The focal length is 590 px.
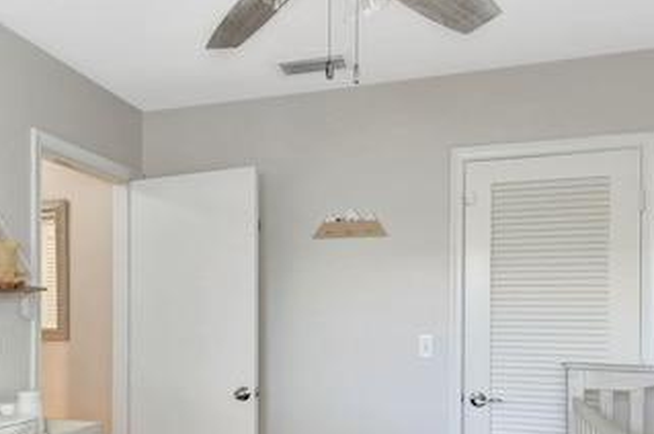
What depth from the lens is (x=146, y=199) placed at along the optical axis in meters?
3.12

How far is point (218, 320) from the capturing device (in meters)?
2.89

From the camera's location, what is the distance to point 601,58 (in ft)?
9.44

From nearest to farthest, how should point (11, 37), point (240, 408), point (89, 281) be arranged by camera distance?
point (11, 37)
point (240, 408)
point (89, 281)

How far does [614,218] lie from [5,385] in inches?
104

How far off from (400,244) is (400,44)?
911 millimetres

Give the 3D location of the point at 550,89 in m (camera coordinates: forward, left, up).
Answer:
(2.91, -0.99, 0.55)

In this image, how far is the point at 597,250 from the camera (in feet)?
9.04

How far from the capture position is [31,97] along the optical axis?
95.8 inches

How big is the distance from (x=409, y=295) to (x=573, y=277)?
0.72m

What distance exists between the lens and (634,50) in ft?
9.29

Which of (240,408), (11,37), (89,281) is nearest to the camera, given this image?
(11,37)

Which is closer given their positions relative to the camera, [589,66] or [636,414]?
[636,414]

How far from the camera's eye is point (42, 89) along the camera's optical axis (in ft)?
8.21

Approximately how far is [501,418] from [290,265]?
4.15ft

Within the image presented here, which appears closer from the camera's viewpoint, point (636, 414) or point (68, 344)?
point (636, 414)

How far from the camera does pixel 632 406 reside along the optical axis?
2.43m

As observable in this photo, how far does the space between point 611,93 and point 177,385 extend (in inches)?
96.3

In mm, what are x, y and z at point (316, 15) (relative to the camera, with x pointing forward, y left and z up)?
(2378, 55, 749)

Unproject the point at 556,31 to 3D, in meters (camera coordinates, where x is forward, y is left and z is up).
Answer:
(2.62, -0.90, 0.72)

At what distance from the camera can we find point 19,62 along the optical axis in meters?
2.38

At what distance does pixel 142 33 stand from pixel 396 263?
1544 millimetres

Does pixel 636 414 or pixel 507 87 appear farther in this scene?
pixel 507 87
